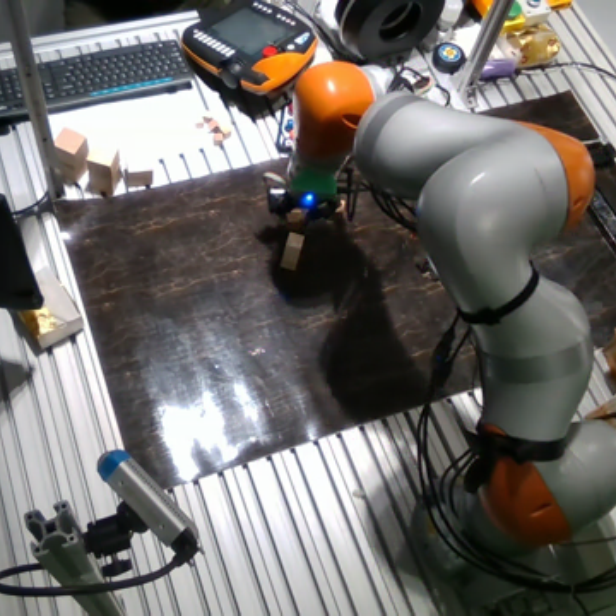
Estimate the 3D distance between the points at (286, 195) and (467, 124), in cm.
52.4
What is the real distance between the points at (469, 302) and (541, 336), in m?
0.091
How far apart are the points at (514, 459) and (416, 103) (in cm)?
47.0
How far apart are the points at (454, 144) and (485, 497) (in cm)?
44.4
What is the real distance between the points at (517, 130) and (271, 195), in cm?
60.4
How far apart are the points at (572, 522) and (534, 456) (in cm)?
10.0
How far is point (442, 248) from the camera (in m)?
0.873
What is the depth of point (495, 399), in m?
0.961
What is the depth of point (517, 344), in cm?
91.1
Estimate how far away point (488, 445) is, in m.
0.972
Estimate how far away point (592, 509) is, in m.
0.952
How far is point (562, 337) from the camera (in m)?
0.903
